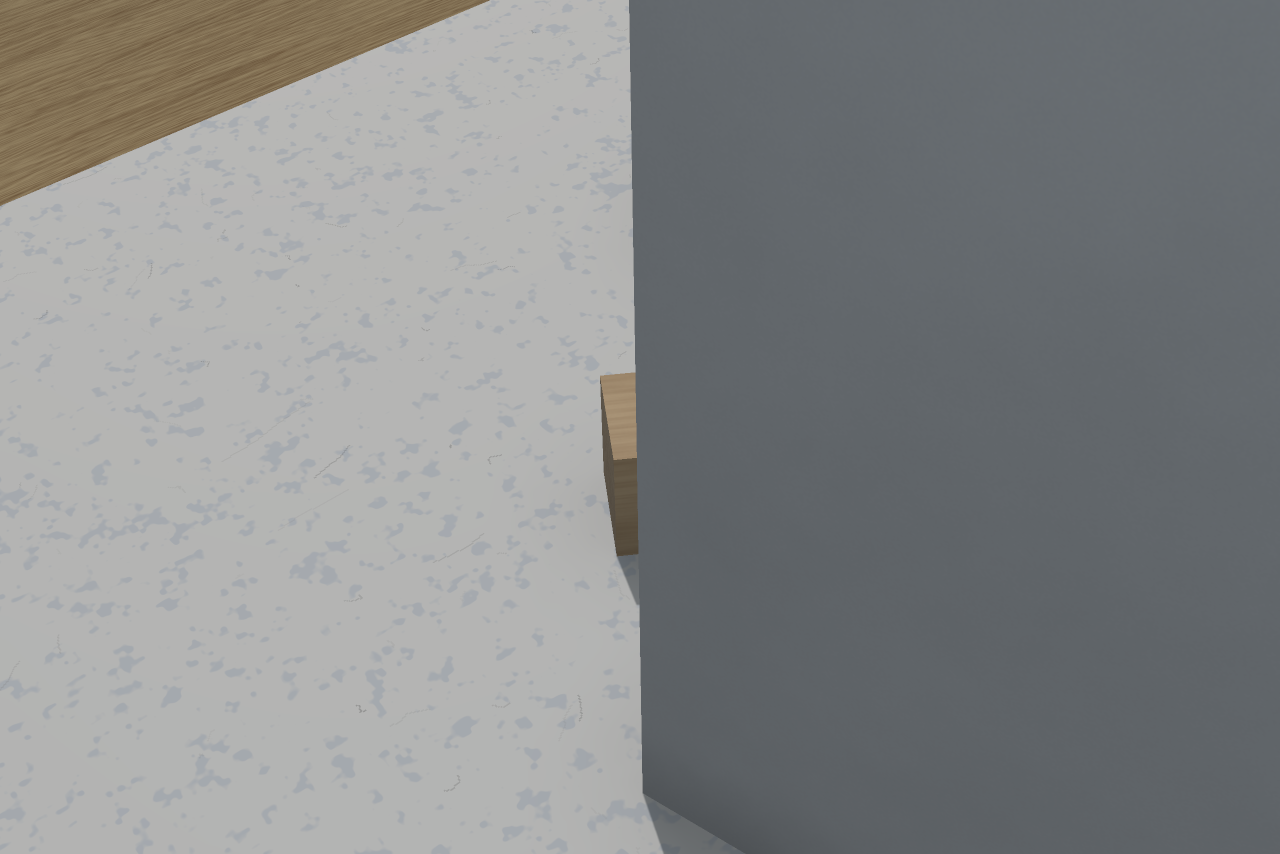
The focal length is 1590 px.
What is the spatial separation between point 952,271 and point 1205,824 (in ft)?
0.435

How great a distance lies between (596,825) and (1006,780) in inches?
5.52

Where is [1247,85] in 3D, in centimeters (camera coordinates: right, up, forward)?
(8.4, 4.7, 22.1)

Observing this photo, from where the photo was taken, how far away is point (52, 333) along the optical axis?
0.601 m

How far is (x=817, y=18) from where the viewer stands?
0.841 ft

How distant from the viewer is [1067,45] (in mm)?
233

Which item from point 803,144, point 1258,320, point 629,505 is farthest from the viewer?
point 629,505

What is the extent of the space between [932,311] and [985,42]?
5.5cm

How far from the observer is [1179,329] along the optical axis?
25.2cm

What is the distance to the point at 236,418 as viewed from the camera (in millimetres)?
568

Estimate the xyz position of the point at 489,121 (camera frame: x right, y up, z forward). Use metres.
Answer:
(-0.066, 0.134, 0.698)

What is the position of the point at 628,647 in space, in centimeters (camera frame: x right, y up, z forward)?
(-0.4, -6.9, 49.4)

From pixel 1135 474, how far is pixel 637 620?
9.76 inches

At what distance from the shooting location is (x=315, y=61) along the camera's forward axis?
7.198 feet

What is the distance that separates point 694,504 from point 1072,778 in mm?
100

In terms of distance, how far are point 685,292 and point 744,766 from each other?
0.153m

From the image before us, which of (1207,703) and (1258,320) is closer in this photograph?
(1258,320)

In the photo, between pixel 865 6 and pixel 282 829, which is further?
pixel 282 829

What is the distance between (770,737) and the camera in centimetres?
39.8

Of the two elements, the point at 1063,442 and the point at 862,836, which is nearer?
the point at 1063,442

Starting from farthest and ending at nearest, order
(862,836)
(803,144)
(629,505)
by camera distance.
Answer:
1. (629,505)
2. (862,836)
3. (803,144)

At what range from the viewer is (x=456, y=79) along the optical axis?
2.369 feet

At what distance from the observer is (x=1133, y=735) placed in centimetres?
31.7
